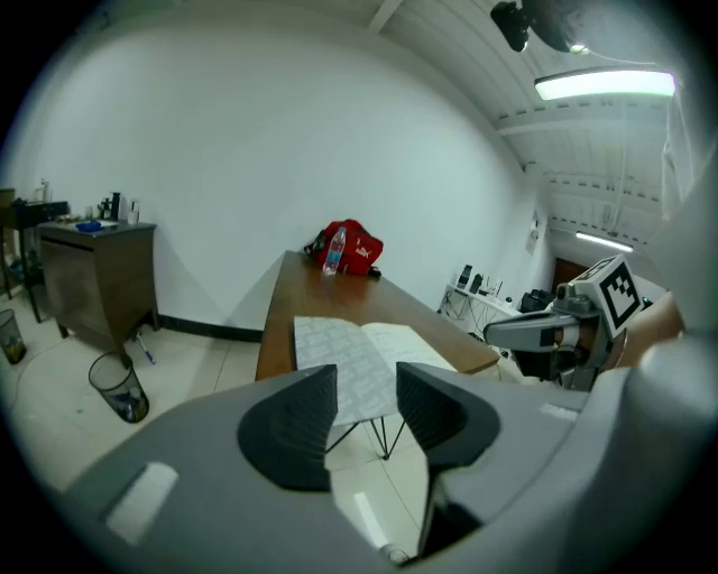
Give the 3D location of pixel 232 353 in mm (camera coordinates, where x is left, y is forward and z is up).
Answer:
(901, 954, -470)

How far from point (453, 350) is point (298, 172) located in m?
1.134

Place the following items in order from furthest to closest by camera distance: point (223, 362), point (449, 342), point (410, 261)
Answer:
point (410, 261), point (223, 362), point (449, 342)

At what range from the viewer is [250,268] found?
3.078 ft

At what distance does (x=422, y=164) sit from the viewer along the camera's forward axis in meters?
1.096

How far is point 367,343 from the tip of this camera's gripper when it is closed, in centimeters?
21.5

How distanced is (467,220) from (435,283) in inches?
27.89

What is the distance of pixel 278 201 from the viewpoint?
2.853ft

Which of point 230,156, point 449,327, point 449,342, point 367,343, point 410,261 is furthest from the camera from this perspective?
point 410,261

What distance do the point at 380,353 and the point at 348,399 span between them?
12.8cm

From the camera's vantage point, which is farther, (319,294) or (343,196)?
(343,196)

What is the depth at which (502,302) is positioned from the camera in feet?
4.280

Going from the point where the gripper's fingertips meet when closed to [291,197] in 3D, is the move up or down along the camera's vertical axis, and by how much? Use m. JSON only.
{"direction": "up", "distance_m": 0.575}

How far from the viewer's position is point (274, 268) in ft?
3.265

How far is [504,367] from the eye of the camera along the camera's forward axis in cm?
179.7

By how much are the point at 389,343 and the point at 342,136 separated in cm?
118.6

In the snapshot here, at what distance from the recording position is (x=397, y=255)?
1.299 m

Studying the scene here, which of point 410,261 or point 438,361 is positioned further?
point 410,261

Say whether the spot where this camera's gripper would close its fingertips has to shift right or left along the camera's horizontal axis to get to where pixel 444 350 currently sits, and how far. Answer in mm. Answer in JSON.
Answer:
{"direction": "right", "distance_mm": 197}

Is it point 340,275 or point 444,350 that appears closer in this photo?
point 444,350

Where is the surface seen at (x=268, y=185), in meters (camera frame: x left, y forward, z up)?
(0.543, 0.816, 0.579)

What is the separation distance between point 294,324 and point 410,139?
56.13 inches

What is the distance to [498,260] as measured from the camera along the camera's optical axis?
6.314ft

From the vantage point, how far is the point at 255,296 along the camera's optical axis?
100.5cm

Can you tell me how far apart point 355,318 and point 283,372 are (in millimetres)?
238

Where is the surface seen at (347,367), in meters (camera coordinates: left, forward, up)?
(0.024, 0.239, -0.122)

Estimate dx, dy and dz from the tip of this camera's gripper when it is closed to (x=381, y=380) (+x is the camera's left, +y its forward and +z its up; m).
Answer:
(-0.020, 0.125, -0.090)
